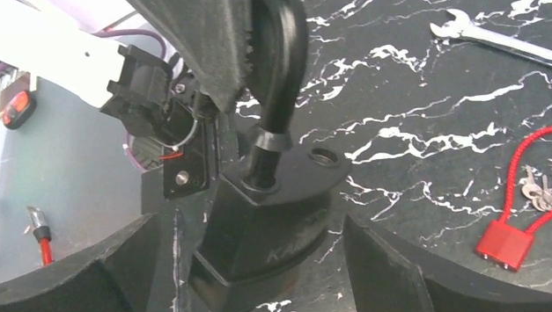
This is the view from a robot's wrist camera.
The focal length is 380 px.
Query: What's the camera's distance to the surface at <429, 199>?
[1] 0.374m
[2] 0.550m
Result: 1
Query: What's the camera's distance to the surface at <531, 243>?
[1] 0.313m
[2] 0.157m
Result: 1
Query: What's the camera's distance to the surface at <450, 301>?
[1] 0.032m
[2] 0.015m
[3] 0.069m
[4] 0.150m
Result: 3
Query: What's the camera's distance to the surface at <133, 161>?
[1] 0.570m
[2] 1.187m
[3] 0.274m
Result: 1
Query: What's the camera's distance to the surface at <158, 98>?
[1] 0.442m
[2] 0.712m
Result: 1
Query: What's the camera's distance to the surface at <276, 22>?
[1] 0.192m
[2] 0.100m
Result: 2
